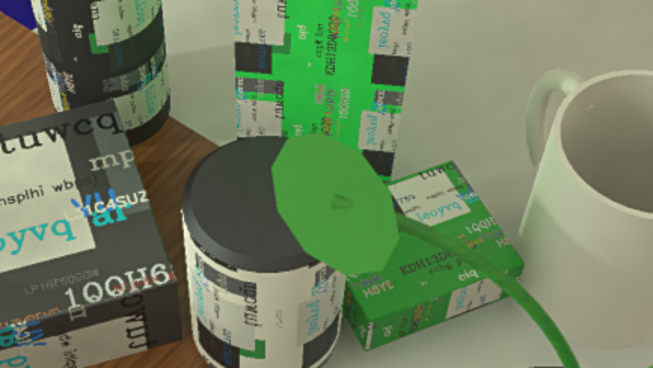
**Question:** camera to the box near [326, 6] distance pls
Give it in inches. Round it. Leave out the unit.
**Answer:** 21

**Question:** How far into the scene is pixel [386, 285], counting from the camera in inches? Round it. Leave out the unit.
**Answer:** 22

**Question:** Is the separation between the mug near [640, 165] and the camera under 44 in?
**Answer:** yes

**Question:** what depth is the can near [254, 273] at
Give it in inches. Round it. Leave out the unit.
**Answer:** 19

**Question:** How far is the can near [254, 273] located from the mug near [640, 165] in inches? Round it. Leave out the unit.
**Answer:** 9

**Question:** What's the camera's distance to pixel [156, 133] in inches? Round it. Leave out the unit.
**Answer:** 26

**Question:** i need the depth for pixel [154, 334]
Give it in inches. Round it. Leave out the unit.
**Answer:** 22

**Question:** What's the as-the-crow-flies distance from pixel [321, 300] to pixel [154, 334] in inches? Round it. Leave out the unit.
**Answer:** 4

